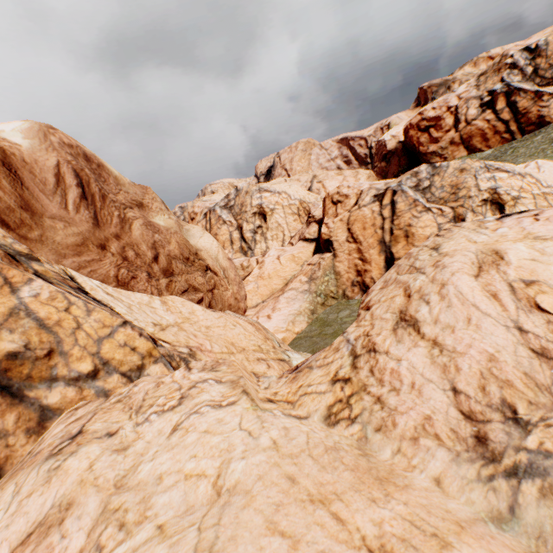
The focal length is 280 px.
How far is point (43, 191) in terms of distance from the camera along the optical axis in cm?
930

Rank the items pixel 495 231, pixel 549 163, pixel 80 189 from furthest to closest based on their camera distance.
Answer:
pixel 549 163 → pixel 80 189 → pixel 495 231

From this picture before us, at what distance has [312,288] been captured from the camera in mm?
20375

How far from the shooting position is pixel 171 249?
45.4ft

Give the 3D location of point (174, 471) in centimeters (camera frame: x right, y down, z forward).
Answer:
(-102, 197, 279)

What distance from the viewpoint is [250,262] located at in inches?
1033

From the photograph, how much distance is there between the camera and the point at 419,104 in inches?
2790

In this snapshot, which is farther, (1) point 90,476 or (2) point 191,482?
(1) point 90,476

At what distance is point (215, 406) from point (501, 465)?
284 centimetres

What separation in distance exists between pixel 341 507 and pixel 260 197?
3791 centimetres

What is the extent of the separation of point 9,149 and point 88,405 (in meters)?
9.25

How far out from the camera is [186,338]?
1012cm

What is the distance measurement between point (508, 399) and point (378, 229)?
17.8m

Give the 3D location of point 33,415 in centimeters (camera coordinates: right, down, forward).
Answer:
(-389, 222, 443)

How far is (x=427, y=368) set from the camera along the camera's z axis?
10.6 ft

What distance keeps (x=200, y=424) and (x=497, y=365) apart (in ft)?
10.8

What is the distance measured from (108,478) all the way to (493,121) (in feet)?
208

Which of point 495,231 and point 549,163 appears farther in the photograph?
point 549,163

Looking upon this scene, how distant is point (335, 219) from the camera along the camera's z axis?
22391mm

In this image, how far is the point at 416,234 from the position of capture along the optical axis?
17.4 m

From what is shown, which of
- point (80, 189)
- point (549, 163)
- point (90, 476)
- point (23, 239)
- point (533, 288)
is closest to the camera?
point (90, 476)

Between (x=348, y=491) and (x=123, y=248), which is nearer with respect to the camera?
(x=348, y=491)

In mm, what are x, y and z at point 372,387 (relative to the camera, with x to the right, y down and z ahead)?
(1198, 1380, 3438)
